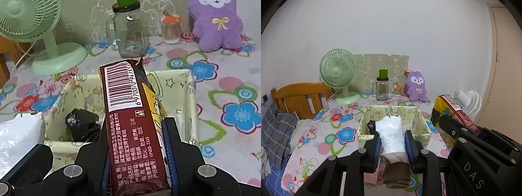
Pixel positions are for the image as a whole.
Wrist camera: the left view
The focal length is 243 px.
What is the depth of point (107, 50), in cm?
70.7
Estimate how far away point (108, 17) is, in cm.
74.1
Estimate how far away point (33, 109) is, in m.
0.495
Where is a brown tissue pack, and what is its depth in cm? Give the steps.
Pixel: (136, 128)
Endpoints: (109, 142), (162, 136)
Apparent span = √((162 - 109)² + (142 - 136)²) = 53 px
Actual span ≈ 2.0 cm
Distance = focal length × actual span / apparent span = 243 × 2.0 / 53 = 9.2 cm
